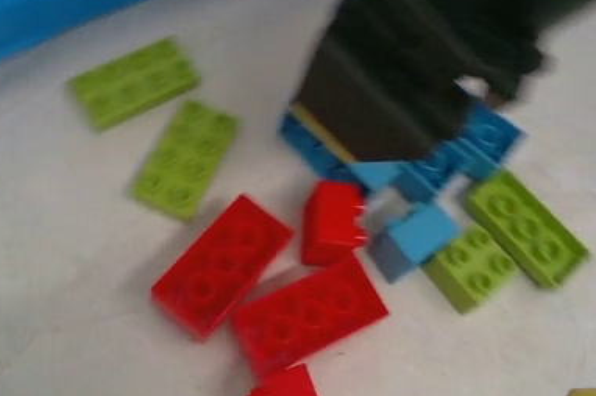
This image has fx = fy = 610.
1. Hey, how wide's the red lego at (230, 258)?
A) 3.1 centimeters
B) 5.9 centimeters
A)
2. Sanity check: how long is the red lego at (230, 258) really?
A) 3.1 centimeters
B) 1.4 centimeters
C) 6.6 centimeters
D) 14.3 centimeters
C)
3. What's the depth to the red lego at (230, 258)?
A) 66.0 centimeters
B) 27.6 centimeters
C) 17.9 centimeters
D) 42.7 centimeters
B)
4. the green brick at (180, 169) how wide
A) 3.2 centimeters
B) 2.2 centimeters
A)
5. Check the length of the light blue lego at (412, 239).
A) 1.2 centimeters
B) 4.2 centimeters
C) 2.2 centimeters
B)
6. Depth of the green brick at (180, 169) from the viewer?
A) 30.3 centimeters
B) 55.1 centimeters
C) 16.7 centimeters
A)
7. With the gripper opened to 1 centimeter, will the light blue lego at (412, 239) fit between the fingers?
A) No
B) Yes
A)
